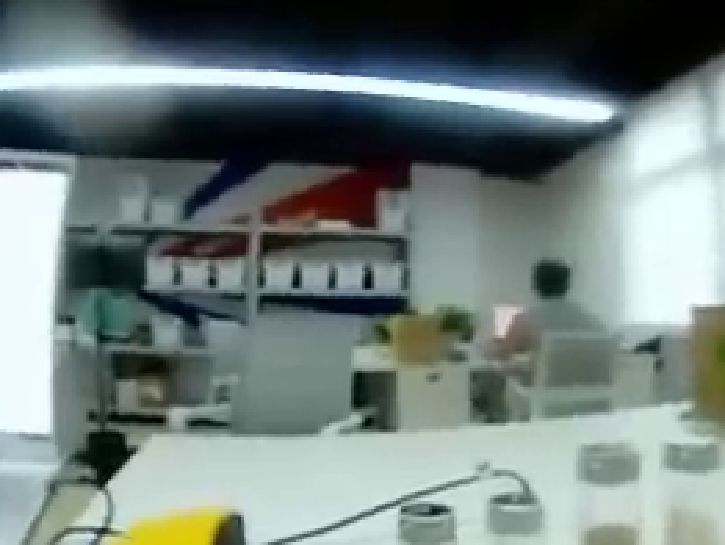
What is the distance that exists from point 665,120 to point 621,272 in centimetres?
126.6

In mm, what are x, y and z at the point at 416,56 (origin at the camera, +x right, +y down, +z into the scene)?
(296, -1403, 3609)

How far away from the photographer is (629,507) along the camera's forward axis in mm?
415

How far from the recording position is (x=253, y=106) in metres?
4.95

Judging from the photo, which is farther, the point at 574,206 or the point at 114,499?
the point at 574,206

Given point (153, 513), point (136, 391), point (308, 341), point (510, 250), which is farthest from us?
point (510, 250)

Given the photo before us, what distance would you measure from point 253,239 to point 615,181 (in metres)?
3.18

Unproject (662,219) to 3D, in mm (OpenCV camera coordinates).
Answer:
(2100, -380, 3680)

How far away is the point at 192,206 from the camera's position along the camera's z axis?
5402mm

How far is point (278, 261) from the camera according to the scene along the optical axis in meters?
5.27

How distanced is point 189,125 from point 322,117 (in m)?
1.31

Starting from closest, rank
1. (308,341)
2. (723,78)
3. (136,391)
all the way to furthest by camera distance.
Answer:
(308,341)
(723,78)
(136,391)

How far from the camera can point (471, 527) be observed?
23.93 inches

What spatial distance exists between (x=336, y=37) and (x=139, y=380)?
11.066ft

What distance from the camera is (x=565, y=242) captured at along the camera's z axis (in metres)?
5.17

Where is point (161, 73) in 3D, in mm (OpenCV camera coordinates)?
(-1431, -1279, 3599)

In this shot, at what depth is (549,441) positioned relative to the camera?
1051mm

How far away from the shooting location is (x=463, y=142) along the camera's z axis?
5454 mm

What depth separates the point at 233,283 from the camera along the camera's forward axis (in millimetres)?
5218

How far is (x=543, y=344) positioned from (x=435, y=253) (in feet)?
9.39

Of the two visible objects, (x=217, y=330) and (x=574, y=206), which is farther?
(x=574, y=206)

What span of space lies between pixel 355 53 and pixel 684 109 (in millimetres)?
2296

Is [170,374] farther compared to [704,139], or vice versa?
[170,374]
